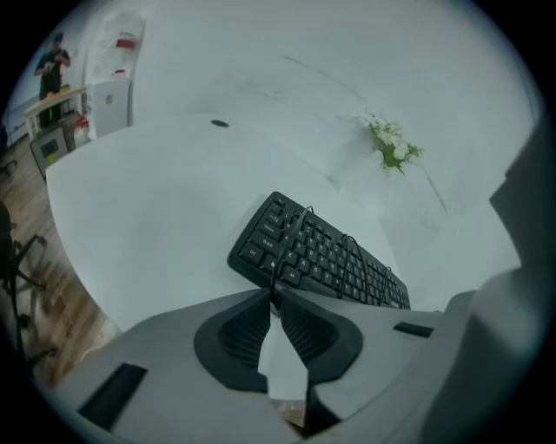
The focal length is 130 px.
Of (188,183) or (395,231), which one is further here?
(395,231)

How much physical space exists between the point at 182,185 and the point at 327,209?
0.34 metres

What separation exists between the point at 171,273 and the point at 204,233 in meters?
0.06

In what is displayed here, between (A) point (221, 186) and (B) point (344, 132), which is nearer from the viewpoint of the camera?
(A) point (221, 186)

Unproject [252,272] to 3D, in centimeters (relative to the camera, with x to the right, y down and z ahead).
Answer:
(-3.1, 5.9, 14.6)

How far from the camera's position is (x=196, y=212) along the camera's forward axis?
166 millimetres

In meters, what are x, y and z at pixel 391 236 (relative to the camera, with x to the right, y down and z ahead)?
(0.642, 0.078, 0.612)

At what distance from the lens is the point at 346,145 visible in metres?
0.43

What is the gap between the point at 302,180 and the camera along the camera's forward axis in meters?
0.39

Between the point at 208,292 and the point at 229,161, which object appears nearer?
the point at 208,292

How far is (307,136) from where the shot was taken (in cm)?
44.9

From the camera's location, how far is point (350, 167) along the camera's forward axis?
17.78 inches

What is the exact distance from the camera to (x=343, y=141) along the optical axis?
0.42 m

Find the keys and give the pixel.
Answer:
(321, 257)

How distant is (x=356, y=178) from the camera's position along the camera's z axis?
41.7 centimetres

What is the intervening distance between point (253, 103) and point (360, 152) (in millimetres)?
466

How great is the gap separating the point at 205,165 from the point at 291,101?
16.37 inches

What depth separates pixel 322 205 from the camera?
1.160 ft
